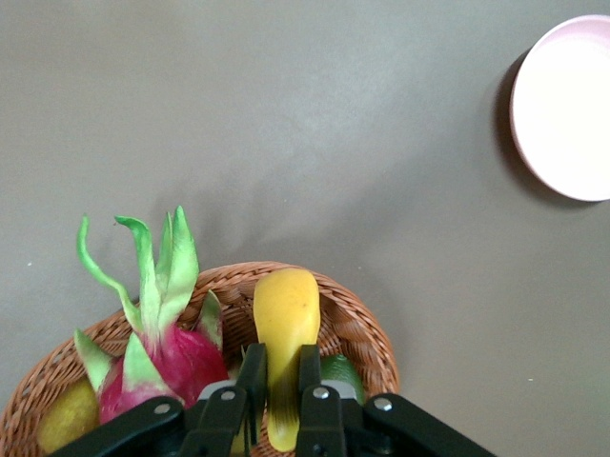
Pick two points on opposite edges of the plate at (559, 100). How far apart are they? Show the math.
Actual span: about 17.8 cm
Edge pixels: (559, 24), (559, 192)
Span in the image = 192 - 24 = 168 px
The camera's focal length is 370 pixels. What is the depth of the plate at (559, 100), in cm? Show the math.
Distance from the camera = focal length * actual span / span in the image = 370 * 17.8 / 168 = 39.2 cm
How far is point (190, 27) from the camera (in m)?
0.352
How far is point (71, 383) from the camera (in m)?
0.304
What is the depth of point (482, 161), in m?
0.400
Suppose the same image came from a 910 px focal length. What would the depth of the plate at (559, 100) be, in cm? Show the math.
Distance from the camera = focal length * actual span / span in the image = 910 * 17.8 / 168 = 96.4 cm
